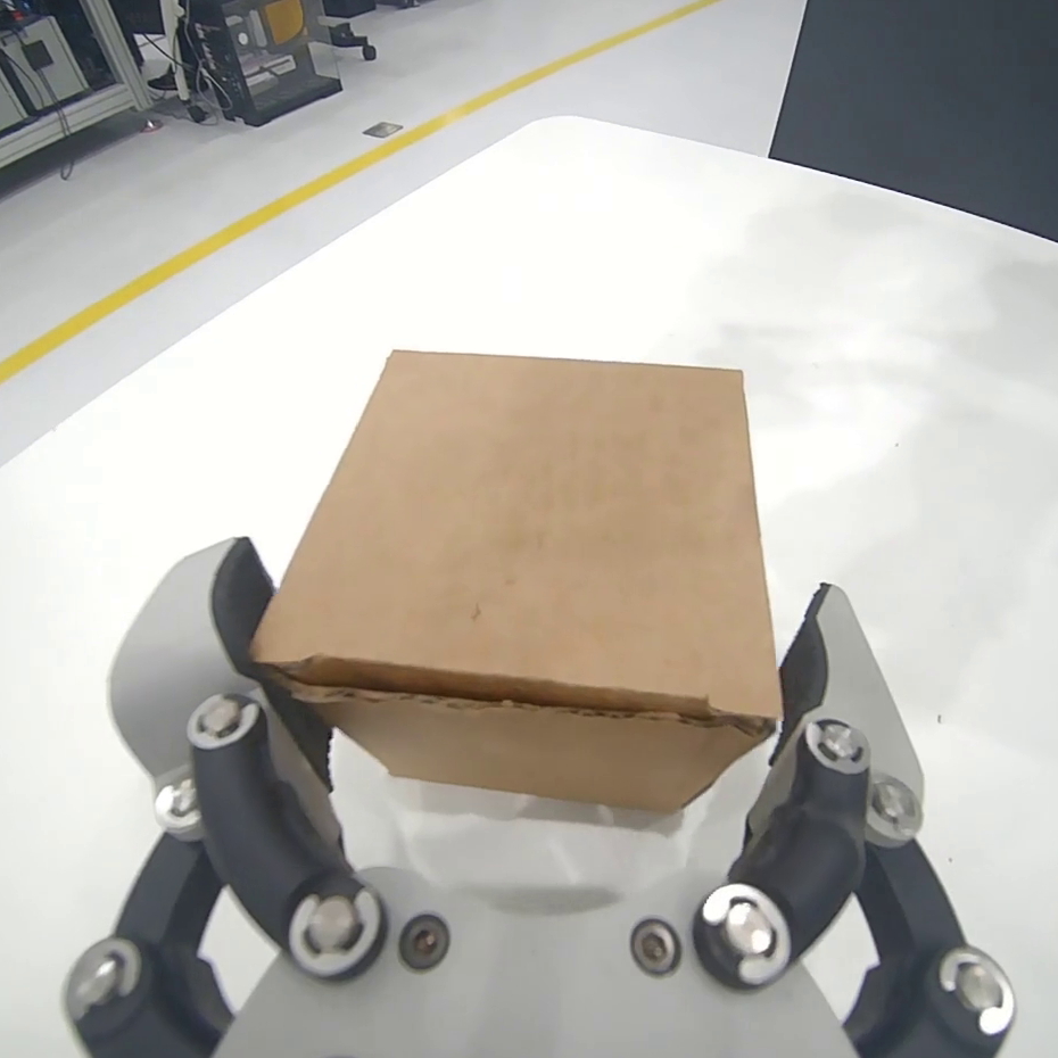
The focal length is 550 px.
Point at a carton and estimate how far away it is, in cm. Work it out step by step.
Position in the image: (535, 550)
Edges: (290, 566), (768, 597)
Span in pixels = √((768 − 290)² + (597 − 566)²) = 479 px
Physical span ≈ 8.4 cm
Depth = focal length × physical span ÷ span in pixels = 550 × 8.4 ÷ 479 = 9.6 cm
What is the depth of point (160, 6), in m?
1.921
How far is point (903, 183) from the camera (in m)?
0.746
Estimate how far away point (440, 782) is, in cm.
15.1
